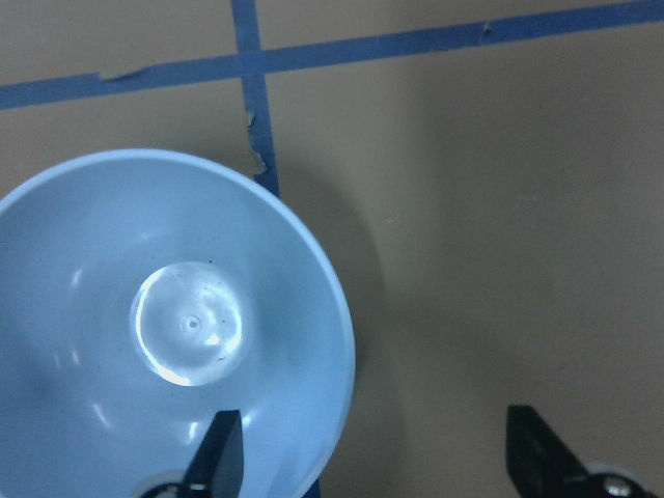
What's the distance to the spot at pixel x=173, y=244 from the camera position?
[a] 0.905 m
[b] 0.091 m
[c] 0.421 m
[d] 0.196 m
d
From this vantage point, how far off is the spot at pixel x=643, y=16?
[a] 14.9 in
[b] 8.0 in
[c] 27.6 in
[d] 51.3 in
b
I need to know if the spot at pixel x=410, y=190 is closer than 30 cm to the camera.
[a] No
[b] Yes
b
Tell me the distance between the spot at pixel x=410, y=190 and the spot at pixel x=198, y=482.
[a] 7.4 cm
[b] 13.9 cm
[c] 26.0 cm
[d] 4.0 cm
b
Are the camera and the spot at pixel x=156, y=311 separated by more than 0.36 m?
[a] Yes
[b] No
b
